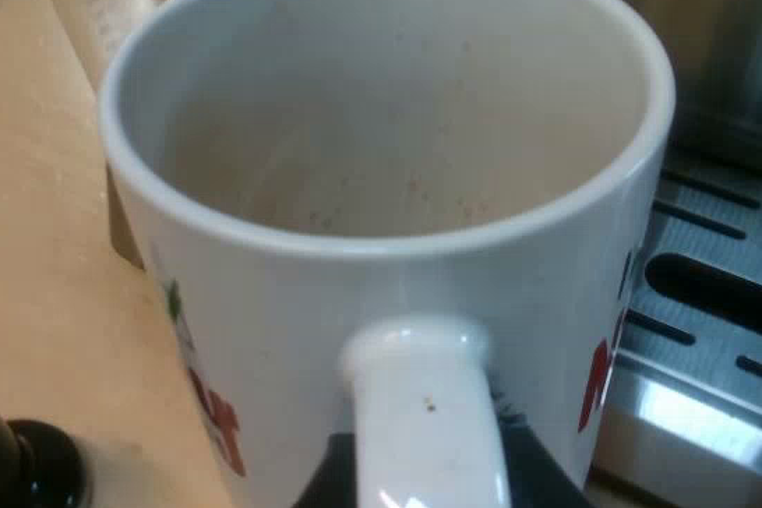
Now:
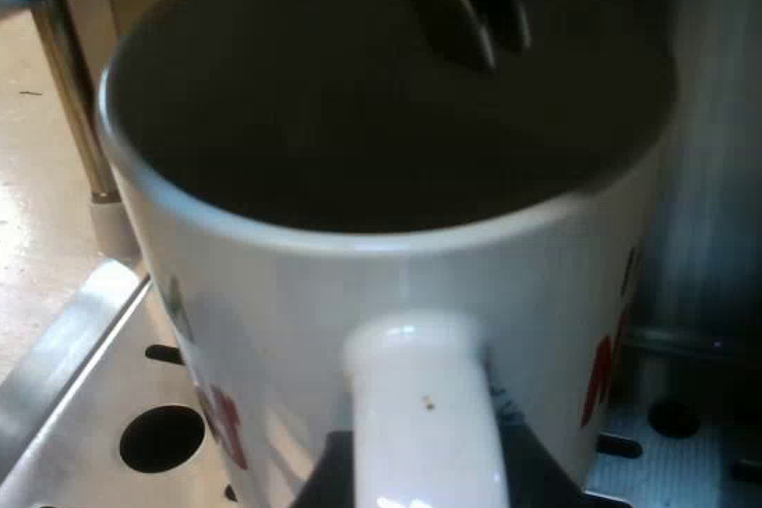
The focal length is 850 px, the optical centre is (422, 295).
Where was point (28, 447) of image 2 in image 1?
hidden
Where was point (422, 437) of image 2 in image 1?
moved
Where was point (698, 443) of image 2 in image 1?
hidden
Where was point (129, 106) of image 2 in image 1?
moved
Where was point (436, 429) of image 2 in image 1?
moved
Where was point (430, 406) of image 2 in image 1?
moved
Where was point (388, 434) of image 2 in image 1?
moved
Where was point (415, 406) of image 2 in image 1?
moved
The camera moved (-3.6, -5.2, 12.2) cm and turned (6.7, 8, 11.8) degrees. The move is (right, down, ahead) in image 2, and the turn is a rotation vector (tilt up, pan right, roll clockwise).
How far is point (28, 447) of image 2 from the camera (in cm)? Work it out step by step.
Same point in image 1: hidden, so can't triangulate
Estimated depth ≈ 19.5 cm
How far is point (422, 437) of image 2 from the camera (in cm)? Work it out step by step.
Same point in image 1: it moved, so can't triangulate
Estimated depth ≈ 9.0 cm
